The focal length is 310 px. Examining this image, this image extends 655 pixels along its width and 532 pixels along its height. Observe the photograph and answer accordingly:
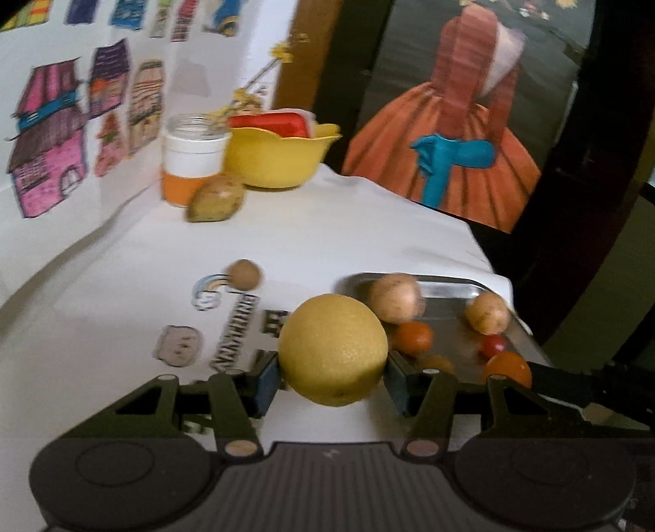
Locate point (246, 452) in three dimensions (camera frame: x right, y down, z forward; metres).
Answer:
(-0.018, 0.040, 0.057)

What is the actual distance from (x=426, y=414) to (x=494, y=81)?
90.2 cm

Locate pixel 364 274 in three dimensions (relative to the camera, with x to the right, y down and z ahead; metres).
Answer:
(0.037, 0.009, 0.311)

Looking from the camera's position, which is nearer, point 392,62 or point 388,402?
point 388,402

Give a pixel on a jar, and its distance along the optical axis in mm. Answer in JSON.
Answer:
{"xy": [194, 161], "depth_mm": 324}

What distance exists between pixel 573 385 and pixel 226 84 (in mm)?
588

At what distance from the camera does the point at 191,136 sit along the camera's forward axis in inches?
12.24

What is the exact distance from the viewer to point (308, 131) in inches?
16.21

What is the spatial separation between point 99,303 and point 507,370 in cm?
29.4

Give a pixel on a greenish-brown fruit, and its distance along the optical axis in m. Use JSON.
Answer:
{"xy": [217, 198], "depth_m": 0.326}

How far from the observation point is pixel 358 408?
19.5 cm

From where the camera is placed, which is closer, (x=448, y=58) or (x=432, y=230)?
(x=432, y=230)

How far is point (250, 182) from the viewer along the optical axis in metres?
0.428

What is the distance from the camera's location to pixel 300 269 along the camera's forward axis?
314 mm

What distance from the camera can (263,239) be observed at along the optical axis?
343 millimetres

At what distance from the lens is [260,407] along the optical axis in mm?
99

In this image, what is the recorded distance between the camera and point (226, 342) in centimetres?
21.5

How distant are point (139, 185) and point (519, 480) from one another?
38.4 centimetres

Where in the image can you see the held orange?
(509, 368)

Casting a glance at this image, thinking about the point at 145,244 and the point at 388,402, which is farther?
the point at 145,244

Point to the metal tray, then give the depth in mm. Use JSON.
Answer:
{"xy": [446, 290], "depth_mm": 332}

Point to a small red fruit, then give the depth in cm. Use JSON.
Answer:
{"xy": [492, 345], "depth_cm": 25.5}

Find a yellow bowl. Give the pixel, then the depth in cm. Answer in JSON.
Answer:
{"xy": [283, 161], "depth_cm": 40.6}
